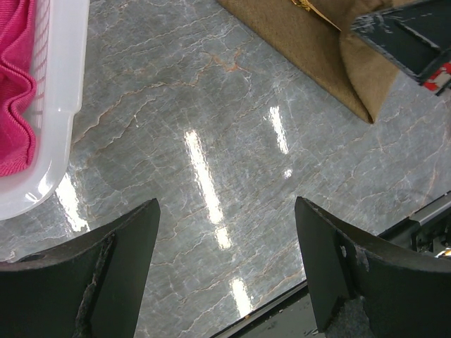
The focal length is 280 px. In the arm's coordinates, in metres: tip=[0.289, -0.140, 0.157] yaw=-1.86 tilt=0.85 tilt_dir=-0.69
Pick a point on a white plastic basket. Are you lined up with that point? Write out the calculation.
White plastic basket: pixel (61, 19)
Spot straight below the gripper: (169, 173)
Error right in the picture ≈ -0.077 m
Error up in the picture ≈ 0.098 m
Picture right, in the arm's axes = (cos(yaw), sin(yaw)) = (cos(-1.86), sin(-1.86)) = (-0.285, -0.958)
Picture up, in the arm's axes = (-sin(yaw), cos(yaw)) = (0.958, -0.285)
Move = error right × picture right + error up × picture up = -0.077 × (-0.285, -0.958) + 0.098 × (0.958, -0.285) = (0.116, 0.046) m
Target = tip + move = (0.289, -0.140) + (0.116, 0.046) = (0.405, -0.094) m
Distance to move = √(0.116² + 0.046²) = 0.125 m
Lined up (within 0.02 m)? 0.125 ≥ 0.02, so no
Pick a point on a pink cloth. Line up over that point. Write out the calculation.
Pink cloth: pixel (17, 84)
Spot straight below the gripper: (169, 173)
Error right in the picture ≈ -0.115 m
Error up in the picture ≈ 0.075 m
Picture right, in the arm's axes = (cos(yaw), sin(yaw)) = (cos(-1.86), sin(-1.86)) = (-0.285, -0.958)
Picture up, in the arm's axes = (-sin(yaw), cos(yaw)) = (0.958, -0.285)
Move = error right × picture right + error up × picture up = -0.115 × (-0.285, -0.958) + 0.075 × (0.958, -0.285) = (0.105, 0.089) m
Target = tip + move = (0.289, -0.140) + (0.105, 0.089) = (0.394, -0.051) m
Distance to move = √(0.105² + 0.089²) = 0.138 m
Lined up to begin with (within 0.02 m)? 0.138 ≥ 0.02, so no
